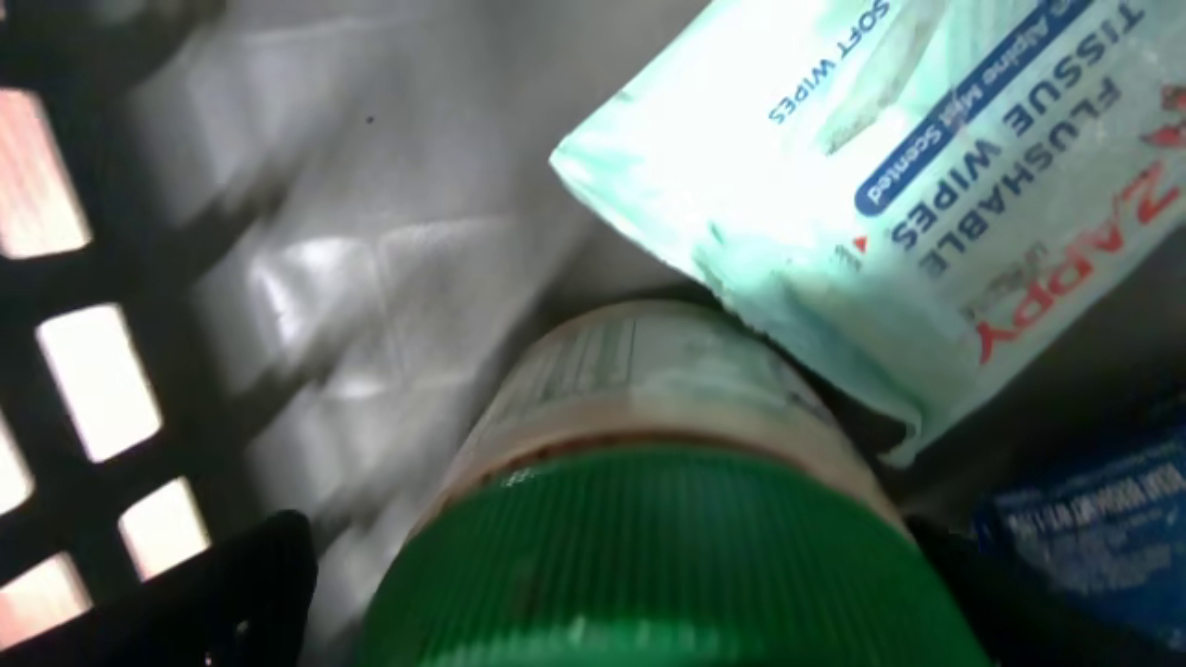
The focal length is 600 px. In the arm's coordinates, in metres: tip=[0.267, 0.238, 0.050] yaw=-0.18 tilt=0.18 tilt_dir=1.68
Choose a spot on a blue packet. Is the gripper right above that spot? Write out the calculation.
Blue packet: pixel (1094, 528)
Spot straight below the gripper: (601, 451)
Offset right in the image ≈ 0.081 m
Offset up in the image ≈ 0.003 m
Image right, in the arm's axes = (cos(yaw), sin(yaw)) = (cos(-0.18), sin(-0.18)) = (0.984, -0.179)
Image up, in the arm's axes = (-sin(yaw), cos(yaw)) = (0.179, 0.984)
Move = offset right · image right + offset up · image up = 0.081 · (0.984, -0.179) + 0.003 · (0.179, 0.984) = (0.080, -0.012) m
New position = tip + move = (0.267, 0.238) + (0.080, -0.012) = (0.347, 0.226) m
Length of the move = √(0.080² + (-0.012)²) = 0.081 m
Lined up (within 0.02 m)? 0.081 ≥ 0.02, so no
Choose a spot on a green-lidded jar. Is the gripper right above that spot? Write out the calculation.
Green-lidded jar: pixel (647, 538)
Spot straight below the gripper: (601, 451)
Offset right in the image ≈ 0.006 m
Offset up in the image ≈ 0.029 m (as if seen from straight overhead; perspective puts the point's pixel below the landing spot)
Image right, in the arm's axes = (cos(yaw), sin(yaw)) = (cos(-0.18), sin(-0.18)) = (0.984, -0.179)
Image up, in the arm's axes = (-sin(yaw), cos(yaw)) = (0.179, 0.984)
Move = offset right · image right + offset up · image up = 0.006 · (0.984, -0.179) + 0.029 · (0.179, 0.984) = (0.011, 0.027) m
New position = tip + move = (0.267, 0.238) + (0.011, 0.027) = (0.278, 0.265) m
Length of the move = √(0.011² + 0.027²) = 0.029 m
Lined up (within 0.02 m)? 0.029 ≥ 0.02, so no
